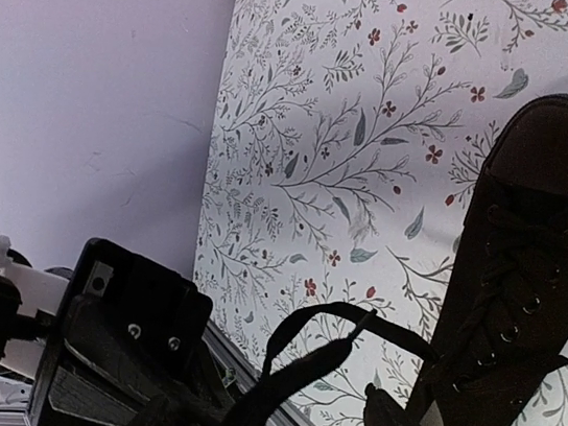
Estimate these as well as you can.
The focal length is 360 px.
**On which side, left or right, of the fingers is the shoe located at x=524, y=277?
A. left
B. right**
B

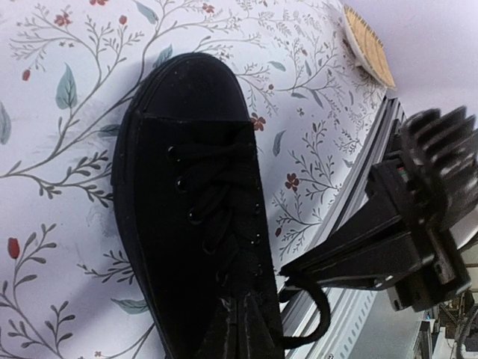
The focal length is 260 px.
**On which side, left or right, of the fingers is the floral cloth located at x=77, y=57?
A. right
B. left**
B

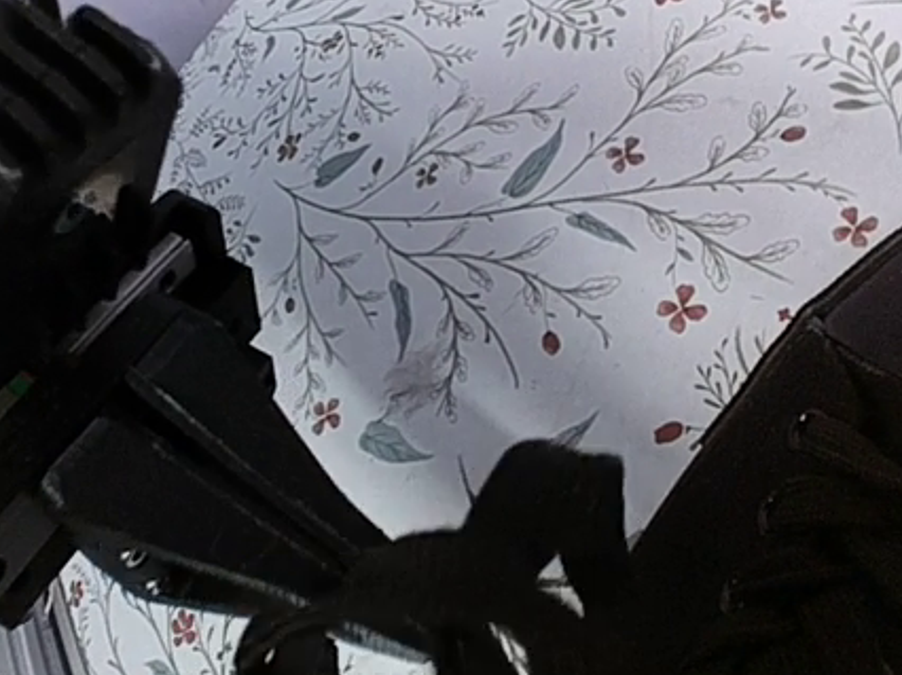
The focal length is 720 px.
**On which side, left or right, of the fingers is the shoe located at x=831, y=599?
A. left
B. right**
B

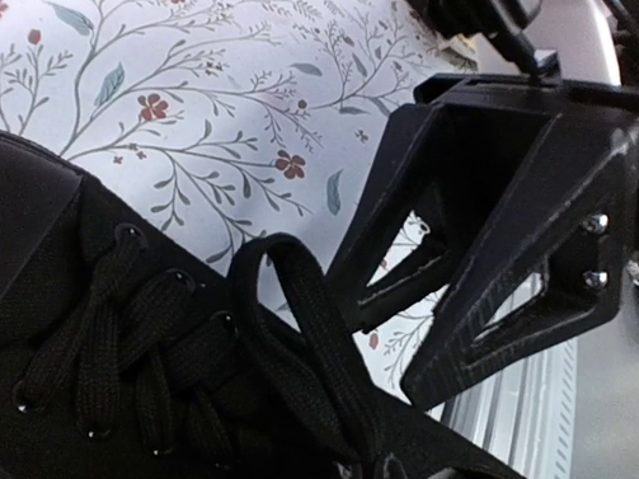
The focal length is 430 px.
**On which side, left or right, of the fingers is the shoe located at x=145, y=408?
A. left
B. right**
A

